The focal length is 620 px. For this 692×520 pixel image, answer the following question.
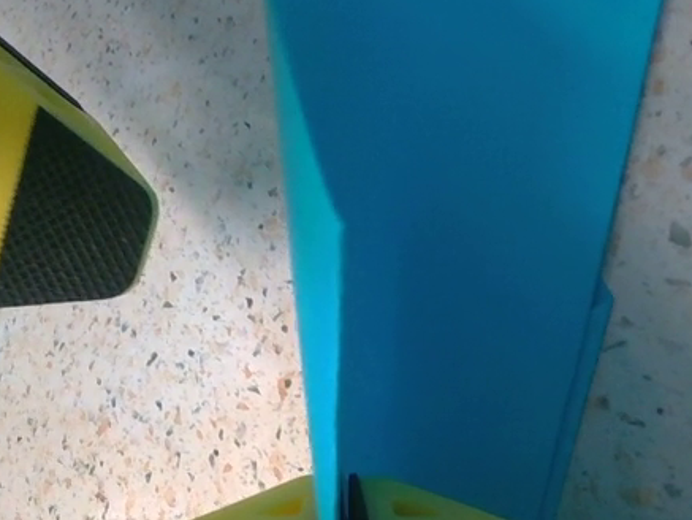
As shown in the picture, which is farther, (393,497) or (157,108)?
(157,108)

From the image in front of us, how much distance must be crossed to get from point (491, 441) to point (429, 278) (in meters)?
0.030

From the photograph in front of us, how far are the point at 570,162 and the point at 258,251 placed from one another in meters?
0.073

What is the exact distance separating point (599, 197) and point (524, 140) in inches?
0.66

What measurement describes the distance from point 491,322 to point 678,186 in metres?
0.035

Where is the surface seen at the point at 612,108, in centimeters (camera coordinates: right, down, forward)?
(4.3, -2.4, 10.1)

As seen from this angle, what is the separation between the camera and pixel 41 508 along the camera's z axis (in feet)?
0.558

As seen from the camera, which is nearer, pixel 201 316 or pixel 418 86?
pixel 418 86

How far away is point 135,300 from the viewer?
170mm

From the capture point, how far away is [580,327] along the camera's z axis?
0.310ft

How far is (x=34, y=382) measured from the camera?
0.626 feet

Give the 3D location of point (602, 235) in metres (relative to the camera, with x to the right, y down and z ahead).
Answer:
(0.040, -0.004, 0.097)

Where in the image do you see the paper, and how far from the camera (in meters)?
(461, 206), 0.110 meters

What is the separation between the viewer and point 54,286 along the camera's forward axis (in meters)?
0.087

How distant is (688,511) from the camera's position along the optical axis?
8.2 centimetres

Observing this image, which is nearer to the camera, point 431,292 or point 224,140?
point 431,292

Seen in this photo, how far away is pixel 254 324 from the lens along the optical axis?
140 mm

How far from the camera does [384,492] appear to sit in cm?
8.1
